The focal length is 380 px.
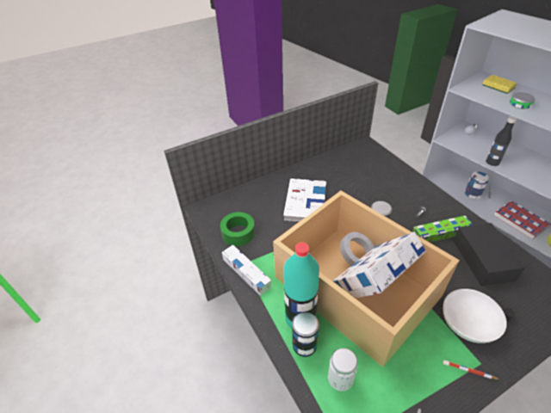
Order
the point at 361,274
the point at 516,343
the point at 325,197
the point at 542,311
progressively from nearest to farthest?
the point at 361,274
the point at 516,343
the point at 542,311
the point at 325,197

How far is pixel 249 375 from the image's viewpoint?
5.366ft

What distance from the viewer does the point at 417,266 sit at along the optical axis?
1.13m

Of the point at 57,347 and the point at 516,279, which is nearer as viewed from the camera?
the point at 516,279

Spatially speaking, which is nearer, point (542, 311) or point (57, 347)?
point (542, 311)

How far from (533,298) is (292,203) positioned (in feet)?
2.62

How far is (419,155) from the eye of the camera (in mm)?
2696

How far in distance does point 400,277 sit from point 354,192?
0.41 m

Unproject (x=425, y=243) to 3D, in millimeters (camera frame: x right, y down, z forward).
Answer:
(415, 104, 1063)

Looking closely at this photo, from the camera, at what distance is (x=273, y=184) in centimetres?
152.6

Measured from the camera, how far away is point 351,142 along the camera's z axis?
171.5cm

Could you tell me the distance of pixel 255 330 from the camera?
1085 mm

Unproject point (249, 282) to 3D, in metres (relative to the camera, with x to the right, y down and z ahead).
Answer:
(-0.080, 0.233, 1.177)

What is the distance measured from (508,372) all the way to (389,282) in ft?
1.25

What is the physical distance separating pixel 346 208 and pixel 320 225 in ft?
0.33

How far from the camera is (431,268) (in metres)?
1.09

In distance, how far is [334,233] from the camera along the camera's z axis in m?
1.32
